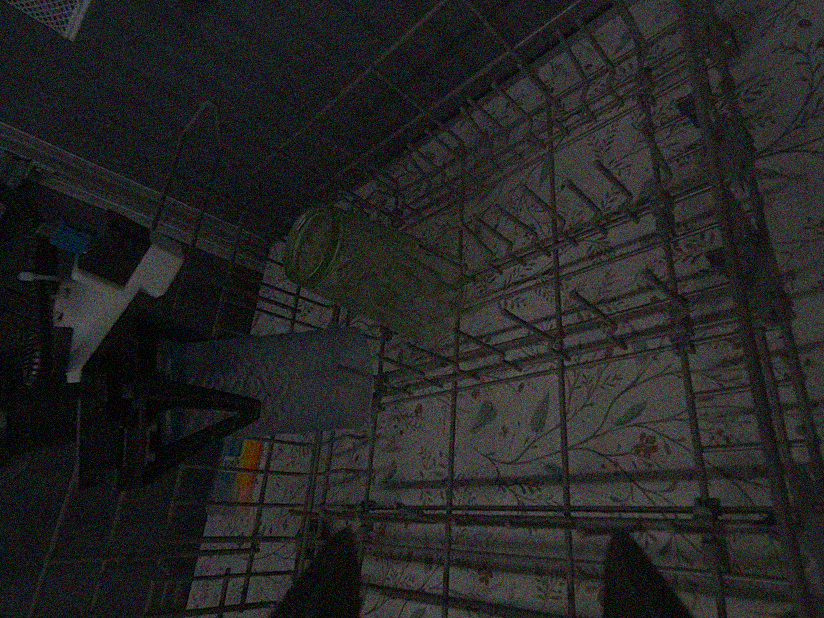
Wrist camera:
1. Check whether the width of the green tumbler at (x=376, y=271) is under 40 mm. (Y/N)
N
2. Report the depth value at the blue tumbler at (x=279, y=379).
362 mm
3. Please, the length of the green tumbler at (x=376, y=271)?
157 mm
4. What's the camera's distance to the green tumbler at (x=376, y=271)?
360 mm
